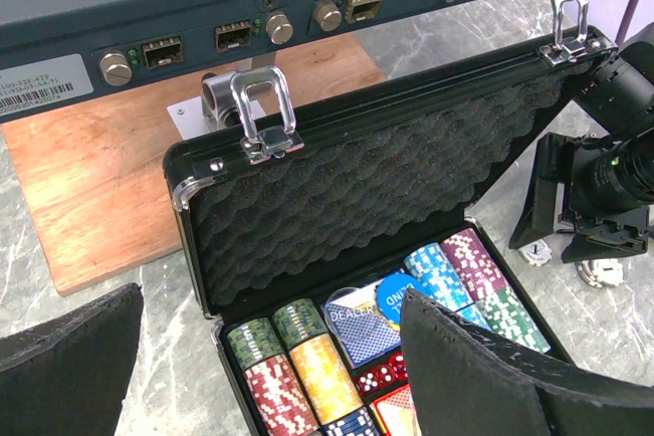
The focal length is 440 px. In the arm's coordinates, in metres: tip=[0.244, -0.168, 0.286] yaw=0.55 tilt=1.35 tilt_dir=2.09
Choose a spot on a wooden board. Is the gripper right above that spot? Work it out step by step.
Wooden board: at (89, 146)
Spot straight below the gripper: (241, 392)
Gap right in the picture ~ -0.177 m
Gap up in the picture ~ 0.249 m
Picture right, in the arm's axes = (cos(yaw), sin(yaw)) = (cos(0.55), sin(0.55)) = (0.853, 0.523)
Picture up, in the arm's axes = (-sin(yaw), cos(yaw)) = (-0.523, 0.853)
Move = gap right * picture right + gap up * picture up = -0.177 * (0.853, 0.523) + 0.249 * (-0.523, 0.853) = (-0.281, 0.120) m
New position = tip + move = (0.244, -0.168) + (-0.281, 0.120) = (-0.037, -0.048) m
Length of the move = sqrt((-0.281)**2 + 0.120**2) = 0.306 m
Lined up (within 0.02 m)? 0.306 >= 0.02, so no
